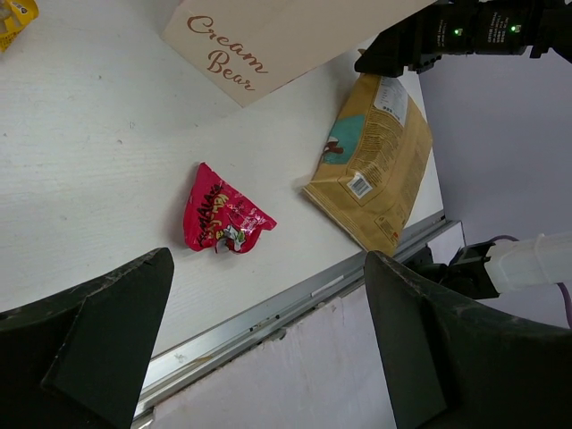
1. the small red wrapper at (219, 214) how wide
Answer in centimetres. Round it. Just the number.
8
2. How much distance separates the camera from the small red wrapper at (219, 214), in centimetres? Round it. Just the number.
34
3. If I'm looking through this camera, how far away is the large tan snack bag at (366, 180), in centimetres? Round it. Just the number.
45
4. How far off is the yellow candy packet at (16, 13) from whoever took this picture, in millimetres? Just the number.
234
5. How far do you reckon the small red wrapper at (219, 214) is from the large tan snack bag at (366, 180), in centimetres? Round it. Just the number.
21
